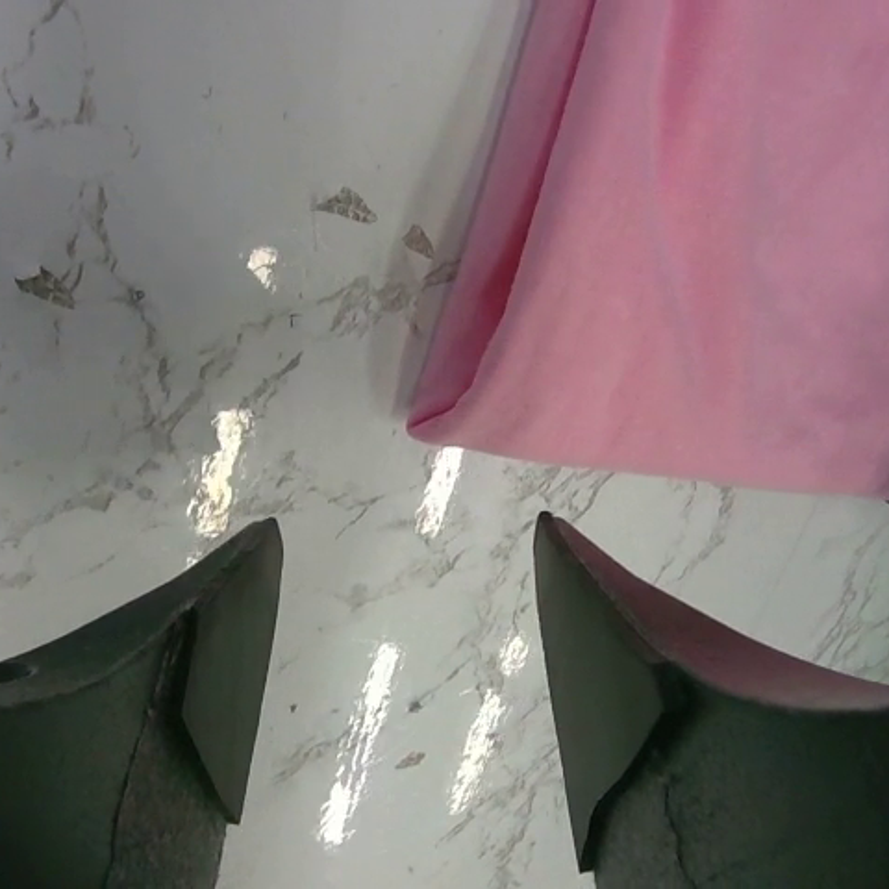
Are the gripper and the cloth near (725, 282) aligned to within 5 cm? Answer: Nope
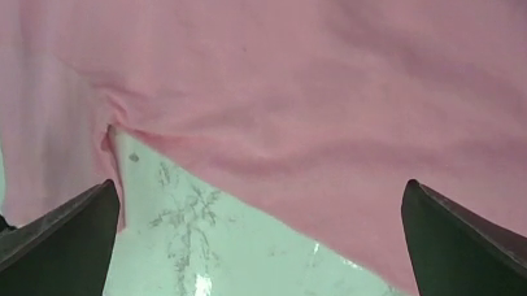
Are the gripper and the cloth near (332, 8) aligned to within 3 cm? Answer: Nope
